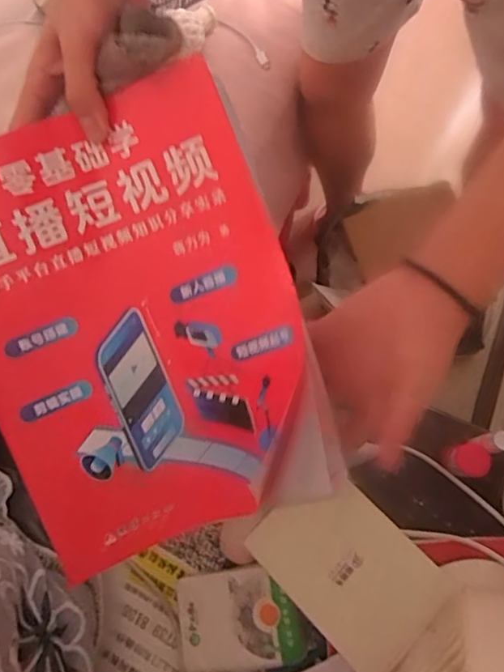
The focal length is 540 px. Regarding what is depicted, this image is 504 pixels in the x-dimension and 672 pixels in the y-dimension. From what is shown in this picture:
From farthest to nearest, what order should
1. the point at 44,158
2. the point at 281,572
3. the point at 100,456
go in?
the point at 281,572
the point at 100,456
the point at 44,158

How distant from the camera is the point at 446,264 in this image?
0.348 metres

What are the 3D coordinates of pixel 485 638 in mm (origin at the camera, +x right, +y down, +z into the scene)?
(103, 132, 257)

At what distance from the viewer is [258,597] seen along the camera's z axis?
1.583 ft

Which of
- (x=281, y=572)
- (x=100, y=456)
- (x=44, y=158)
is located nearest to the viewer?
(x=44, y=158)

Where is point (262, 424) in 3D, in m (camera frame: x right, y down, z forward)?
(0.007, 0.056, 0.354)

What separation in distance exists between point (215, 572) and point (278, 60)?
58.7 cm

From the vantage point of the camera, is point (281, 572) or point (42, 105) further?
point (281, 572)

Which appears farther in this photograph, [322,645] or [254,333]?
[322,645]

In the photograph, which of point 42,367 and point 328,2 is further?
point 328,2

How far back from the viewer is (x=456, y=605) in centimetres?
46.9

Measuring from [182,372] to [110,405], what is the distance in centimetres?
5.2

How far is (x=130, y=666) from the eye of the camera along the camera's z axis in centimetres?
49.5

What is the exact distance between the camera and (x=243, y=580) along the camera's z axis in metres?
0.489

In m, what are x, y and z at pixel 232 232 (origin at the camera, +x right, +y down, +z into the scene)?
(-0.012, -0.067, 0.341)

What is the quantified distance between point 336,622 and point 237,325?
270mm

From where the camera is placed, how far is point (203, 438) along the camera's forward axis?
1.209ft

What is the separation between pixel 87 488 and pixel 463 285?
278 mm

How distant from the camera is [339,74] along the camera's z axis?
0.628 metres

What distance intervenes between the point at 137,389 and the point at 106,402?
0.022m

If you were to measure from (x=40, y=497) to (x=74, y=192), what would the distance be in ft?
0.653

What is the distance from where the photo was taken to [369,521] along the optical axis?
0.485 m

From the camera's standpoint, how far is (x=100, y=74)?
31.1 centimetres
